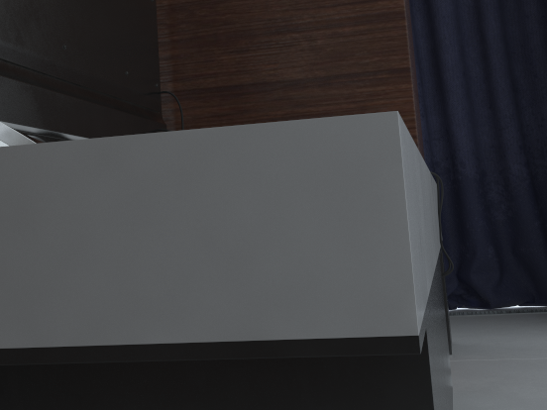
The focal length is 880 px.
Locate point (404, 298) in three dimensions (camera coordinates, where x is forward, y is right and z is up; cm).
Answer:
(75, 11, -8)

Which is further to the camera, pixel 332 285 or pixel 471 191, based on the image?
pixel 471 191

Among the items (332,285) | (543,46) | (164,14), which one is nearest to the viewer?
(332,285)

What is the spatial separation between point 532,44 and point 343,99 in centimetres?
182

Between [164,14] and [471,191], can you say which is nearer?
[164,14]

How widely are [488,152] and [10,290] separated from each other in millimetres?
3212

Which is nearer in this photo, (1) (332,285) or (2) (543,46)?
(1) (332,285)

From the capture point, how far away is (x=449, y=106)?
12.3 ft

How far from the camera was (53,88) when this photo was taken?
59.1 inches

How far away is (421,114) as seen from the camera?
375cm

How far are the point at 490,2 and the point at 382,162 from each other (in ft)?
10.4

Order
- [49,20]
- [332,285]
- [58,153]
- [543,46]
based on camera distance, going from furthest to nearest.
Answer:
[543,46], [49,20], [58,153], [332,285]

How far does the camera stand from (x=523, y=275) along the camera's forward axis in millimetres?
3768

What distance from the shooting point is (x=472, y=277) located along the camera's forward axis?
12.2ft

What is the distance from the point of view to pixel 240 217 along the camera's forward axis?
2.55 ft

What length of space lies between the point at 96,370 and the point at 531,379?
149 centimetres

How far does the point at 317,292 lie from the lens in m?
0.76

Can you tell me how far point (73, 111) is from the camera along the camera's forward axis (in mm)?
1565

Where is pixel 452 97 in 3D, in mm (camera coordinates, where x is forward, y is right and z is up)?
(3728, 758, 457)

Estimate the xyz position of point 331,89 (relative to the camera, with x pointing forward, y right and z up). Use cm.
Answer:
(220, 15, 29)

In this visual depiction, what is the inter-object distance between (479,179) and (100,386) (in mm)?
2951

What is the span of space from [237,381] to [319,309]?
0.76ft

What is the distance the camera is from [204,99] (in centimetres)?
226
